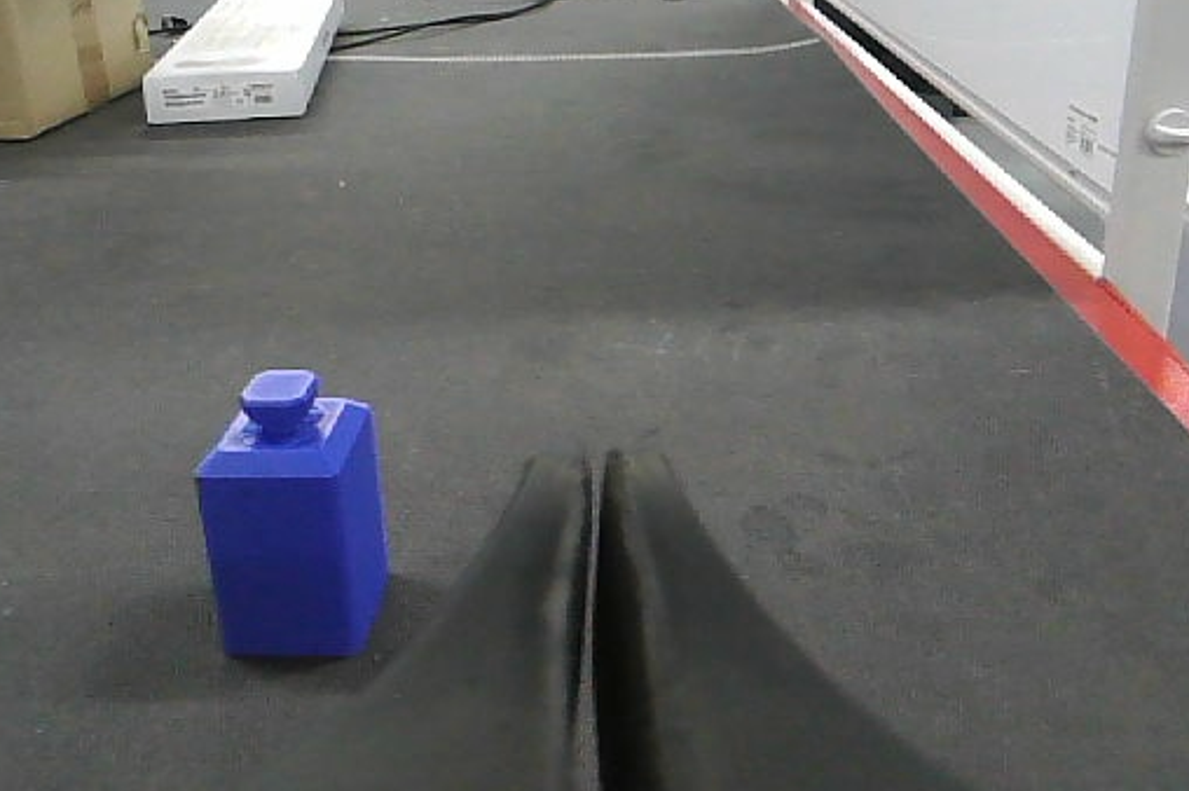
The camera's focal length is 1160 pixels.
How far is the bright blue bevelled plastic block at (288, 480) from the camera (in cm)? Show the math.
Real size ~ 9.2 cm
Opposite edges: (277, 370), (306, 654)
Size in the image = sqrt((306 - 277)**2 + (654 - 370)**2) = 285 px
Depth = focal length * real size / size in the image = 1160 * 9.2 / 285 = 37.4 cm
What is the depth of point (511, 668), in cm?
8.1
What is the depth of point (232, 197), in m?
0.84
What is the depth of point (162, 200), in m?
0.84
